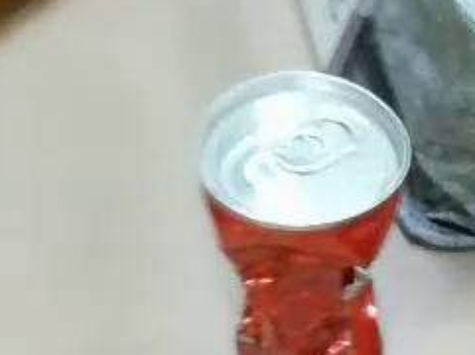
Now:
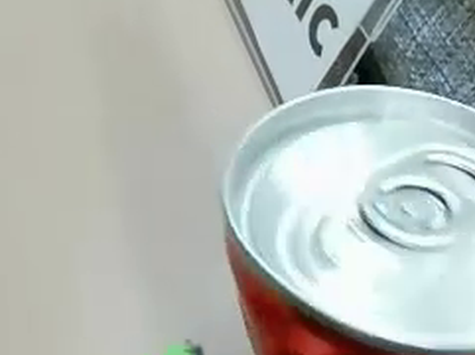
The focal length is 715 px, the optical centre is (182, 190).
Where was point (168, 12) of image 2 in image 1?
out of view
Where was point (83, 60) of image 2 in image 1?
[178, 24]
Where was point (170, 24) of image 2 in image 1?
out of view
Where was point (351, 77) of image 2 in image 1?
[354, 41]
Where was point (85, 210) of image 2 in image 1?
[170, 132]
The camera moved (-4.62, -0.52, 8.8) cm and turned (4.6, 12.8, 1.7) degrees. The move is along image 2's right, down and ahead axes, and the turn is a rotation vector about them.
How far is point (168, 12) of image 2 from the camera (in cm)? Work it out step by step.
Match in image 1: out of view, so can't triangulate
Depth by eye ≈ 27.1 cm
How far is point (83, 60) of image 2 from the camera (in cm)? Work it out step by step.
Match in image 1: (178, 24)
Lens distortion: small
Without the rotation = (178, 24) rotated by (-4.6, -12.8, -1.7) degrees = (12, 83)
Shift in x = 12 − 83 = -71 px
Pixels from centre = 12 − 182 = -170 px
Depth = (focal length × move right − pixels from centre × move ahead) / shift = (715 × (-4.62) − (-170) × 8.8) / (-71) = (-3303.3 − (-1496)) / (-71) = -1807.3 / (-71) = 25.5 cm
